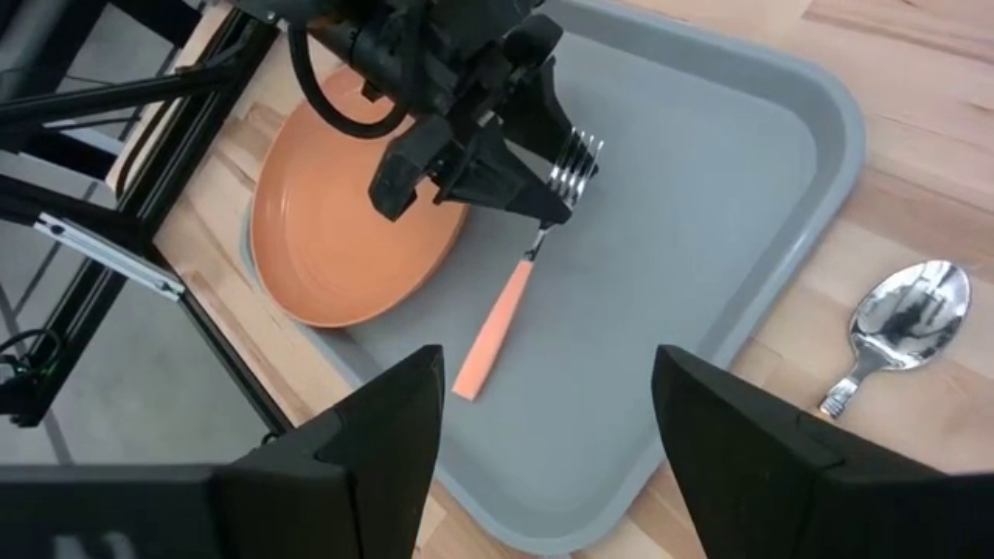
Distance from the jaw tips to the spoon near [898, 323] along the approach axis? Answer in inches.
5.9

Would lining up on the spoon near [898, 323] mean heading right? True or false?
True.

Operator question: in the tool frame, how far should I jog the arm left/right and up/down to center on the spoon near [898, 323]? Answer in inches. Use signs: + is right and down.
[8.0, 2.3]

